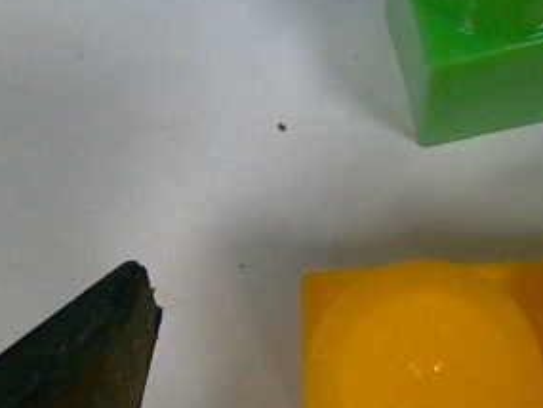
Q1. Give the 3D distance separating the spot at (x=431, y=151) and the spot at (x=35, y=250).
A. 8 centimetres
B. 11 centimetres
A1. A

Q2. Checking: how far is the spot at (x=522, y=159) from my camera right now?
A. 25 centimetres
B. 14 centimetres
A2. B

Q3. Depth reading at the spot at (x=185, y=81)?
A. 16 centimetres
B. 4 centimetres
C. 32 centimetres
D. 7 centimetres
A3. A

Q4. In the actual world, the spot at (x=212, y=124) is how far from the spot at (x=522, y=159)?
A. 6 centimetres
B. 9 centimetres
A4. A

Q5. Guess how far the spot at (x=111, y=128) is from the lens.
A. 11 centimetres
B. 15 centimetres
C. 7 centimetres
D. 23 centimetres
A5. B

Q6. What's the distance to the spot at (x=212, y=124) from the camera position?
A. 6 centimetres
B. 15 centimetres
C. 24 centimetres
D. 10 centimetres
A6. B

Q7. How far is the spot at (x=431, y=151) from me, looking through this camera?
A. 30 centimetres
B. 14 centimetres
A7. B

